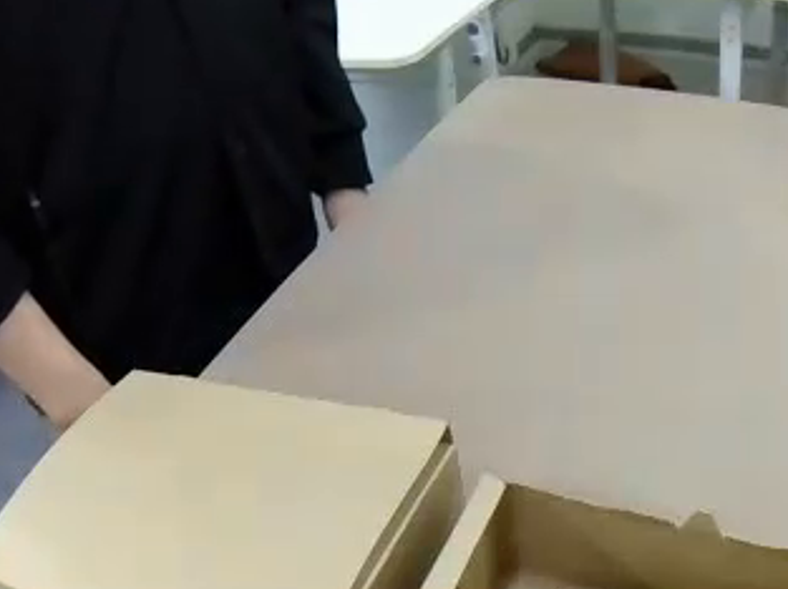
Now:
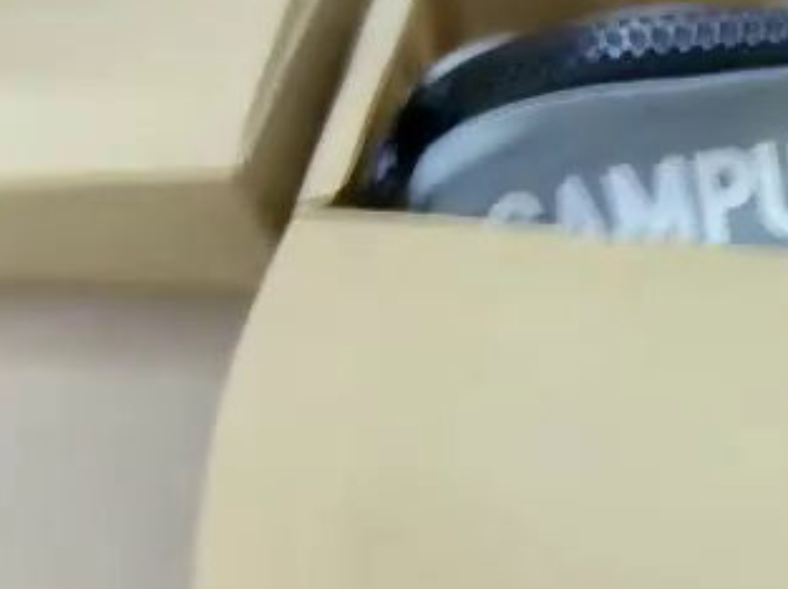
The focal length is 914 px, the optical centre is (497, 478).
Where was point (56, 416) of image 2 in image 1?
out of view
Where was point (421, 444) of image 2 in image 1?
out of view
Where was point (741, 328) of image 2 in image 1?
out of view
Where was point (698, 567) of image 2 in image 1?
out of view
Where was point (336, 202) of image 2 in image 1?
out of view
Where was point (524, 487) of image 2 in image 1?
out of view
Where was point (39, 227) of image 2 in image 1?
out of view
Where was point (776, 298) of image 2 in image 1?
out of view
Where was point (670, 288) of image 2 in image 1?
out of view
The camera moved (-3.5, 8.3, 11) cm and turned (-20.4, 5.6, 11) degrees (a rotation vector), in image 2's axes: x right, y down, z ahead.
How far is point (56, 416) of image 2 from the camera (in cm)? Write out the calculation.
In image 1: out of view, so can't triangulate
Depth ≈ 37.0 cm
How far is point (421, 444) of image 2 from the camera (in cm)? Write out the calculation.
In image 1: out of view, so can't triangulate
Depth ≈ 25.2 cm
